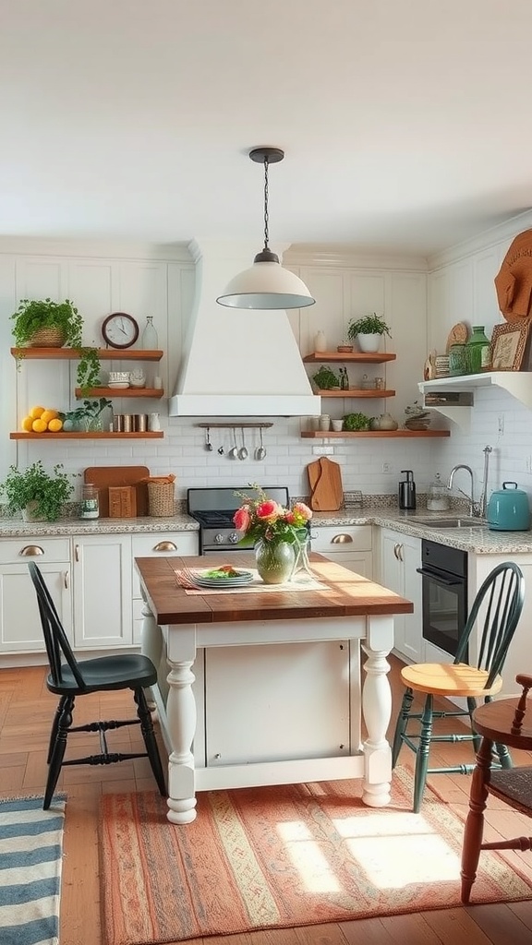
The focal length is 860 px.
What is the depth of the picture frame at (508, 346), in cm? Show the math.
Edges: (510, 323), (510, 371)
Actual span ≈ 27.8 cm
Span in pixels = 371 - 323 = 48 px
Depth = focal length * actual span / span in pixels = 860 * 27.8 / 48 = 498.1 cm
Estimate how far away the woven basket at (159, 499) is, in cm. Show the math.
Edges: (161, 482), (161, 517)
Actual span ≈ 23.7 cm
Span in pixels = 517 - 482 = 35 px
Depth = focal length * actual span / span in pixels = 860 * 23.7 / 35 = 582.3 cm
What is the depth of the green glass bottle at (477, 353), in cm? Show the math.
Edges: (477, 326), (477, 373)
Actual span ≈ 29.2 cm
Span in pixels = 373 - 326 = 47 px
Depth = focal length * actual span / span in pixels = 860 * 29.2 / 47 = 534.3 cm
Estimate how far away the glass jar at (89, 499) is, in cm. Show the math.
Edges: (90, 483), (90, 519)
Actual span ≈ 24.0 cm
Span in pixels = 519 - 483 = 36 px
Depth = focal length * actual span / span in pixels = 860 * 24.0 / 36 = 573.3 cm
